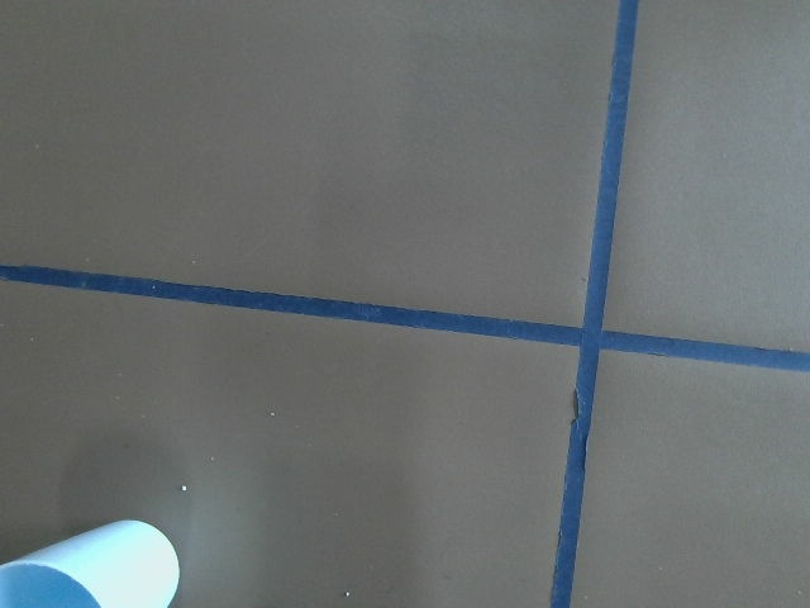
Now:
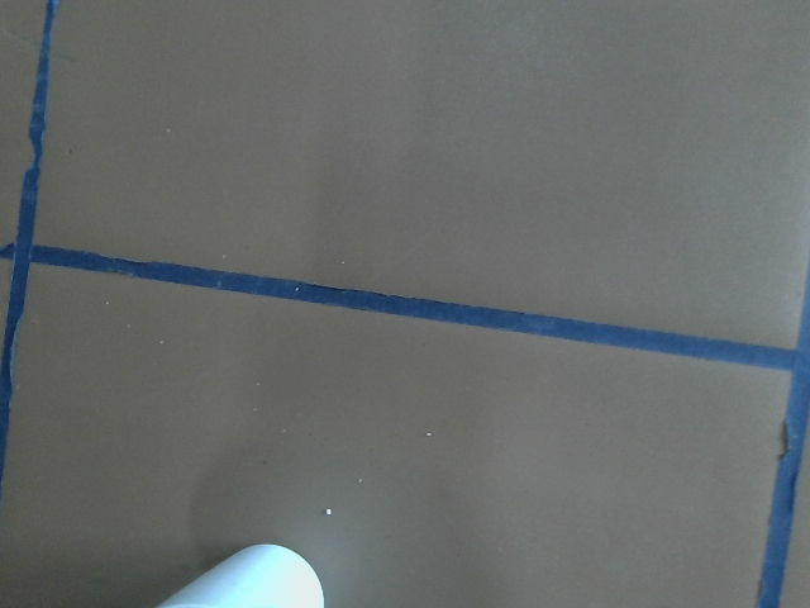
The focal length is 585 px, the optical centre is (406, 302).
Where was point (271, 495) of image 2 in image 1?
[133, 475]
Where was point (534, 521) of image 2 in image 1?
[366, 487]
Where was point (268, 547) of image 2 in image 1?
[129, 522]
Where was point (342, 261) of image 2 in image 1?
[193, 261]
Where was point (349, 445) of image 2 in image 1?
[202, 426]
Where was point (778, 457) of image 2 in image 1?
[571, 422]
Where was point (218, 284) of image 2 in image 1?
[82, 284]
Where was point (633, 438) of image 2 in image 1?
[449, 410]
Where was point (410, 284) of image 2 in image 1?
[254, 280]
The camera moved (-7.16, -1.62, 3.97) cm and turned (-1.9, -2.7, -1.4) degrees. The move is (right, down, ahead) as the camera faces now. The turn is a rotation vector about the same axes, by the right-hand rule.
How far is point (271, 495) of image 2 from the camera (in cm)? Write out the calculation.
Match in image 1: (133, 475)
Lens distortion: small
With the camera's turn undone = (133, 475) rotated by (1.9, 2.7, 1.4) degrees = (164, 445)
Parallax in x = 164 − 271 = -107 px
Pixels from centre = 164 − 406 = -242 px
Depth = (focal length × move right − pixels from centre × move ahead) ÷ parallax = (585 × (-7.16) − (-242) × 3.97) ÷ (-107) = (-4188.6 − (-960.74)) ÷ (-107) = -3227.86 ÷ (-107) = 30.2 cm
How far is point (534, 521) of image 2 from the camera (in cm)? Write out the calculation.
Match in image 1: (366, 487)
Lens distortion: small
With the camera's turn undone = (366, 487) rotated by (1.9, 2.7, 1.4) degrees = (390, 465)
Parallax in x = 390 − 534 = -144 px
Pixels from centre = 390 − 406 = -16 px
Depth = (focal length × move right − pixels from centre × move ahead) ÷ parallax = (585 × (-7.16) − (-16) × 3.97) ÷ (-144) = (-4188.6 − (-63.52)) ÷ (-144) = -4125.08 ÷ (-144) = 28.6 cm
